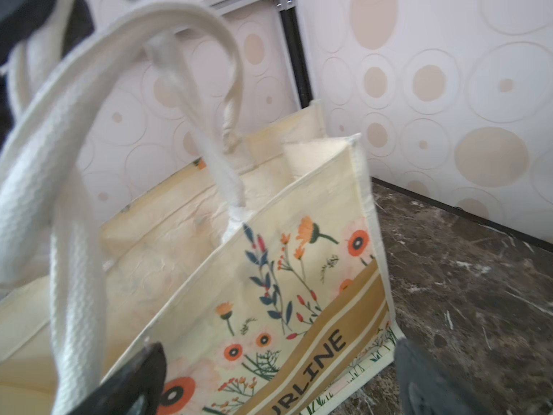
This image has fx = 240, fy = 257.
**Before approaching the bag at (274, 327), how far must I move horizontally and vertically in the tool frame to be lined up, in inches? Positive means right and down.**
(-0.1, 3.4)

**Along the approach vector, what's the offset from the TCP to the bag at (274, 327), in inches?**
3.2

